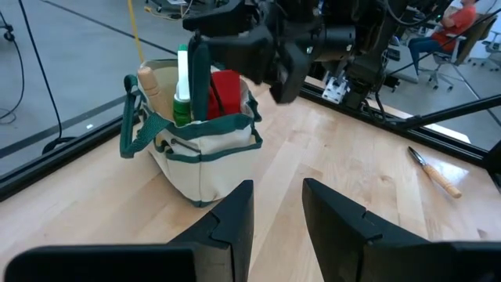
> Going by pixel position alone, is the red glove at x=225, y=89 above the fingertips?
Yes.
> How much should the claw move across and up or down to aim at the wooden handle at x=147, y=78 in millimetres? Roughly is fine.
In the wrist camera view, aligning the jaws with the wooden handle at x=147, y=78 takes a move of 125 mm to the left and 28 mm up.
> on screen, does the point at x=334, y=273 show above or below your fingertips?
The point at x=334, y=273 appears below the fingertips in the picture.
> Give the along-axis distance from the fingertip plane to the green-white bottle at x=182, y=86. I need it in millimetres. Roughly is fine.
For the fingertips to be even with the green-white bottle at x=182, y=86, the arm must advance 201 mm.
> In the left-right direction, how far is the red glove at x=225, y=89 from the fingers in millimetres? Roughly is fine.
The left/right displacement of the red glove at x=225, y=89 relative to the tool tip is 46 mm to the left.
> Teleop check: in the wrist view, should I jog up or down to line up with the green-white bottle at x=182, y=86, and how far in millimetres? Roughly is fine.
In the wrist camera image, the vertical offset of the green-white bottle at x=182, y=86 from the gripper's pointing line is 17 mm up.
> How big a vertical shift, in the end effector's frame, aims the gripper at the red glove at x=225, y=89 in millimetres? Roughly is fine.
Viewed through the wrist-mounted camera, the red glove at x=225, y=89 is displaced vertically from the gripper's boresight by 8 mm up.
